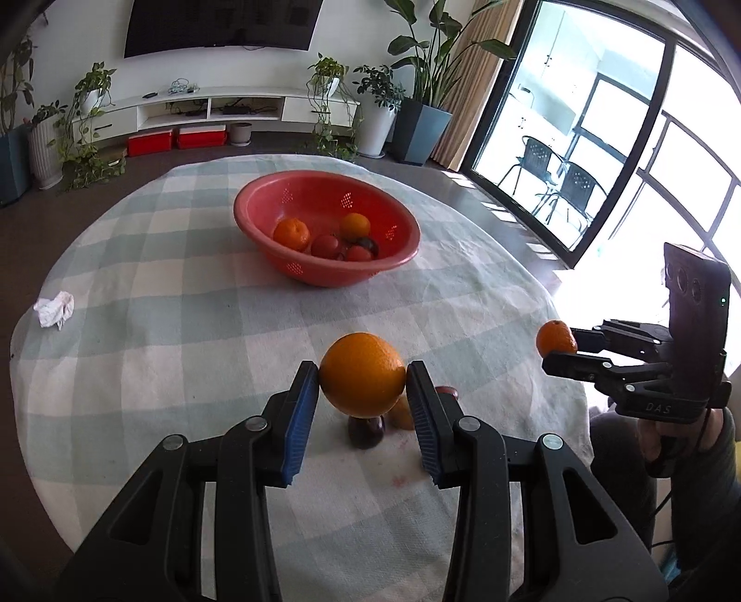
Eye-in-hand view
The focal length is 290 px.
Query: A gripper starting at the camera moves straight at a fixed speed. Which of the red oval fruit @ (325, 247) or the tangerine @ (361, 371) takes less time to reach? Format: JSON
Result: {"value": "the tangerine"}
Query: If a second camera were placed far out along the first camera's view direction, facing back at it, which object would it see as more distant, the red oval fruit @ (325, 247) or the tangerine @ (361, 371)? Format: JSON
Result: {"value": "the tangerine"}
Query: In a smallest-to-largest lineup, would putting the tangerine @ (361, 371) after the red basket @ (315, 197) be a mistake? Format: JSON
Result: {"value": "yes"}
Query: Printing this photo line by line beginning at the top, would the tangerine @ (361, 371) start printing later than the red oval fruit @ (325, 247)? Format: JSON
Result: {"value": "yes"}
